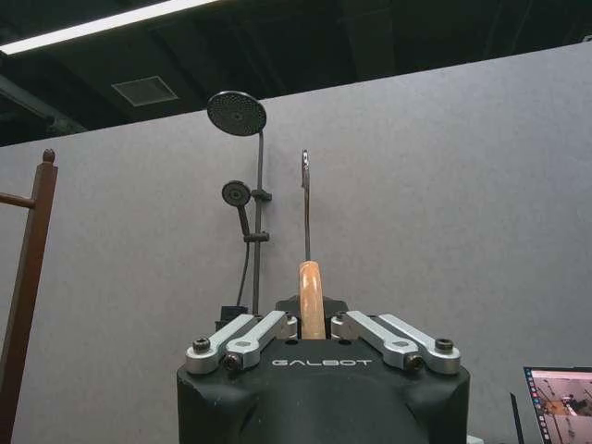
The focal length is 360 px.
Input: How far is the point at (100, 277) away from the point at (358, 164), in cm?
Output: 138.0 centimetres
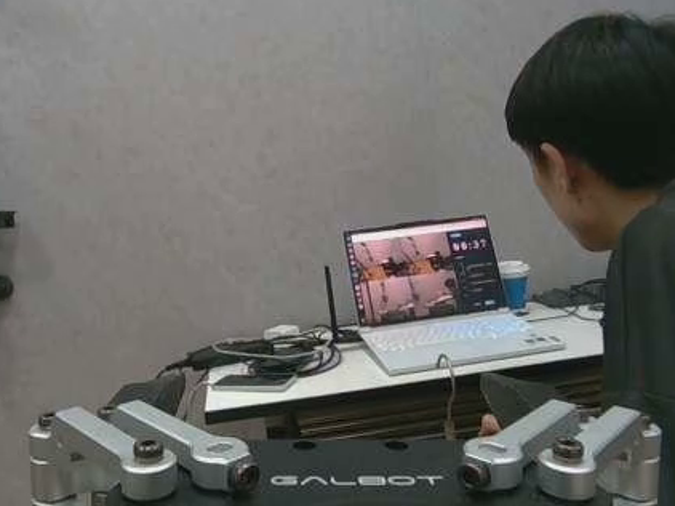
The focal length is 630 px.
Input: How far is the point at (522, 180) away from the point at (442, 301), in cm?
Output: 45.5 centimetres
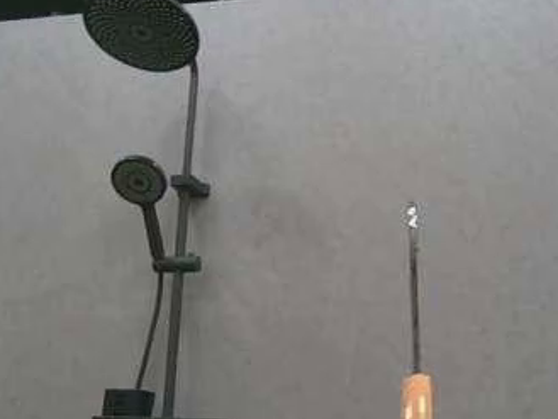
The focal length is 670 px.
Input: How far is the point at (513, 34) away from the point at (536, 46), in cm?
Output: 6.4 centimetres
